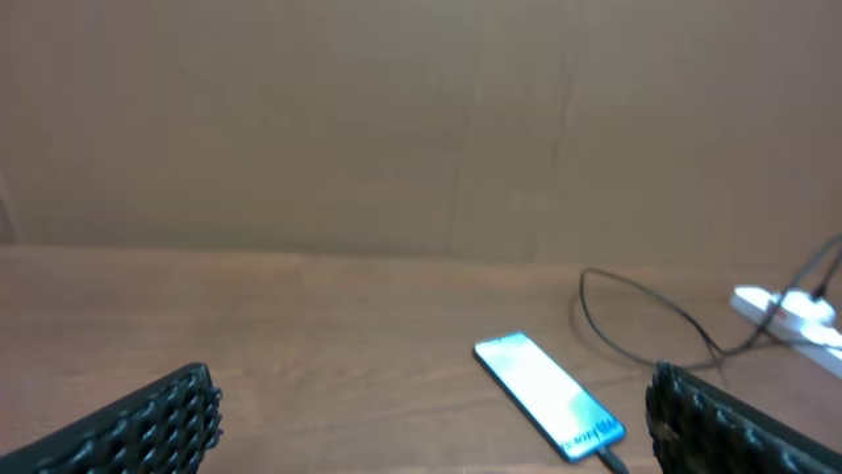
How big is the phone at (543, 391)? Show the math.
Actual span ≈ 15.5 cm
Edges: (492, 340), (599, 447)
Span in pixels = √((599 - 492)² + (447 - 340)²) = 151 px
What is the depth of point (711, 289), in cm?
69.5
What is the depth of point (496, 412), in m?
0.41
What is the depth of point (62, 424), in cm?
35.3
